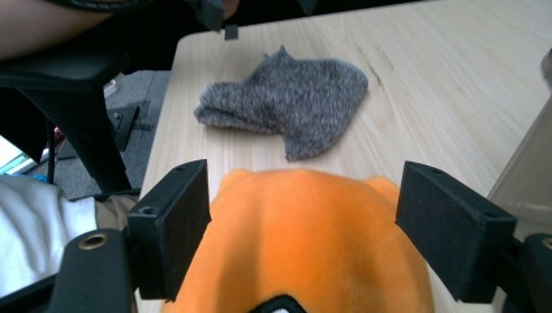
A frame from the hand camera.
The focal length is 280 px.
1. What is the direct line distance between the point at (281, 97) and the point at (402, 223)?
A. 0.188 metres B. 0.042 metres C. 0.089 metres
A
2. Estimate how far from the lens the point at (447, 286) is.
A. 0.076 metres B. 0.146 metres
A
3. Which of the point at (20, 170) or the point at (402, 223) is the shorter distance from the camera?
A. the point at (20, 170) B. the point at (402, 223)
B
4. Give me the range from the camera to the point at (154, 131).
A. 0.530 metres B. 0.839 metres C. 1.327 metres
C
5. Please report the distance between the lens and the point at (281, 97).
A. 0.266 metres B. 0.746 metres C. 0.445 metres D. 0.159 metres
A
